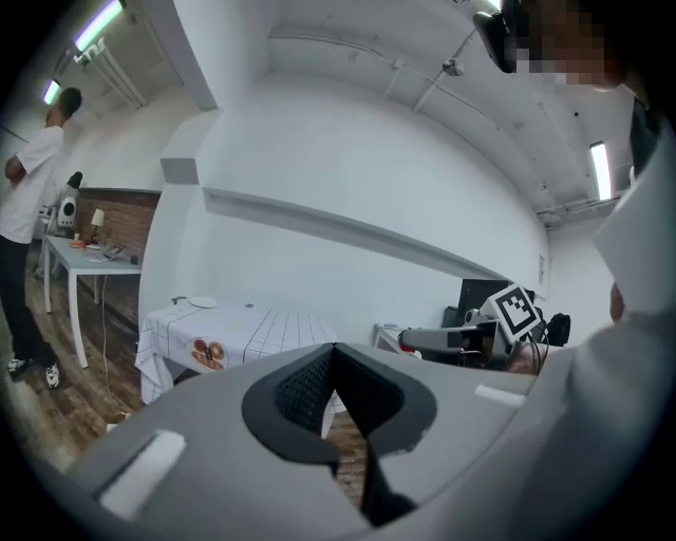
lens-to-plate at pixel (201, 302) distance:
27 in
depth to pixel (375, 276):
52 in
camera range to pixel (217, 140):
35 in
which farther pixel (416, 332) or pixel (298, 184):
Pixel (298, 184)
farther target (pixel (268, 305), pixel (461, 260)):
Pixel (461, 260)
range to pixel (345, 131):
45 in
